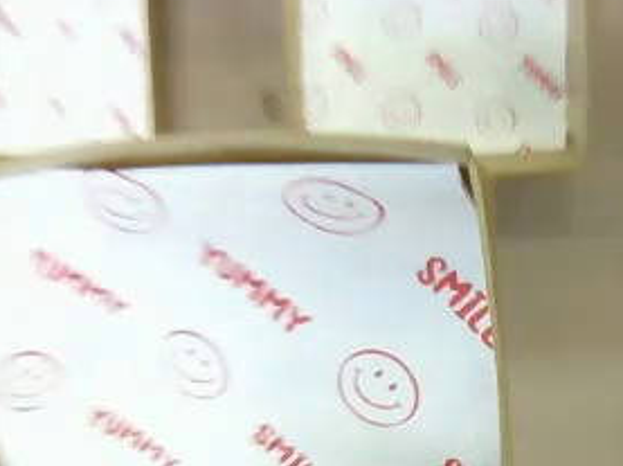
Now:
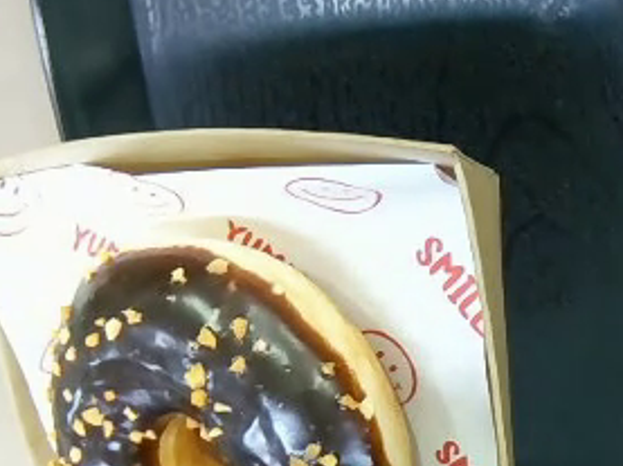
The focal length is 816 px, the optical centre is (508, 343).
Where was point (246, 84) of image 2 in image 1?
out of view
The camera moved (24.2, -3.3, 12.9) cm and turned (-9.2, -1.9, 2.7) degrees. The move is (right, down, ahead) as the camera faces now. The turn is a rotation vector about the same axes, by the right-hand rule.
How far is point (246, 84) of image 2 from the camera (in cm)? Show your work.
Same point in image 1: out of view, so can't triangulate
Depth by eye ≈ 21.8 cm
